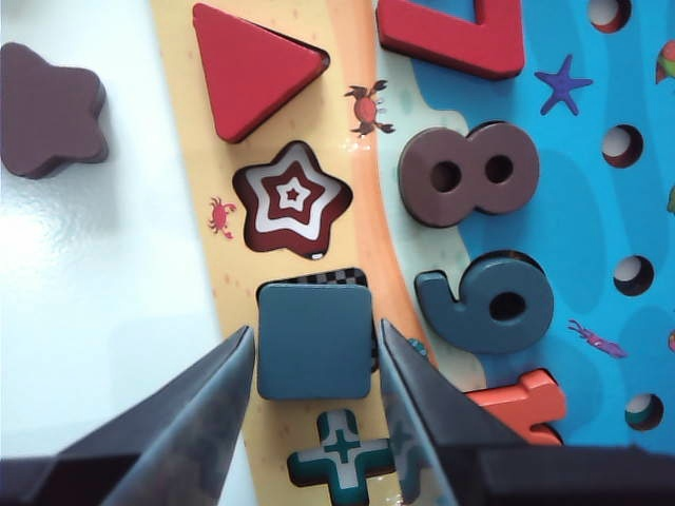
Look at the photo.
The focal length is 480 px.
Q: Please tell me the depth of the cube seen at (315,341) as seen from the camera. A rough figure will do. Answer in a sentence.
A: Seen from the camera, the cube seen at (315,341) lies at a depth of 12 centimetres.
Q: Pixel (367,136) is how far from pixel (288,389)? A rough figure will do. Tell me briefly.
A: Straight-line distance, pixel (288,389) to pixel (367,136): 7 centimetres.
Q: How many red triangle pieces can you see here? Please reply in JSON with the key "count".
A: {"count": 1}
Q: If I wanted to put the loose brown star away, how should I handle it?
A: Grip it by its sides, turn it to line up its points with the star-shaped recess, and lower it in gently.
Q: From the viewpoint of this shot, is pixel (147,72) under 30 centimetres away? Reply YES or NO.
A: YES.
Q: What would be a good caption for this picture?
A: A gripper works on a colourful, sea-themed puzzle board of shapes and numbers.
